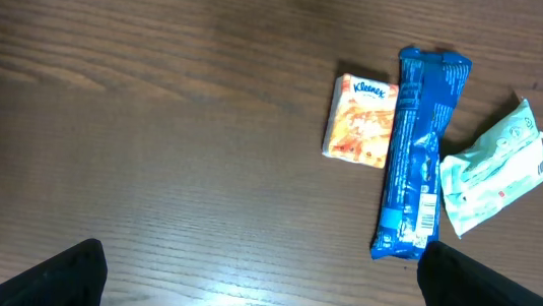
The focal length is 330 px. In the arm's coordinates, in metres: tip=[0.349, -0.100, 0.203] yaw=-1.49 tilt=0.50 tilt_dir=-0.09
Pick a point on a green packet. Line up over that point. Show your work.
Green packet: pixel (497, 170)
Going straight down, the gripper lands at: (238, 187)
Error right in the image: about 0.222 m
Error up in the image: about 0.017 m
Image right, in the arm's axes = (cos(yaw), sin(yaw)) = (cos(-1.49), sin(-1.49)) = (0.081, -0.997)
Image up, in the arm's axes = (-sin(yaw), cos(yaw)) = (0.997, 0.081)
Move = error right * image right + error up * image up = 0.222 * (0.081, -0.997) + 0.017 * (0.997, 0.081) = (0.035, -0.220) m
Goal = tip + move = (0.349, -0.100) + (0.035, -0.220) = (0.384, -0.320) m
Distance to move = sqrt(0.035^2 + (-0.220)^2) = 0.223 m
Lined up already (within 0.02 m)? 0.223 >= 0.02, so no
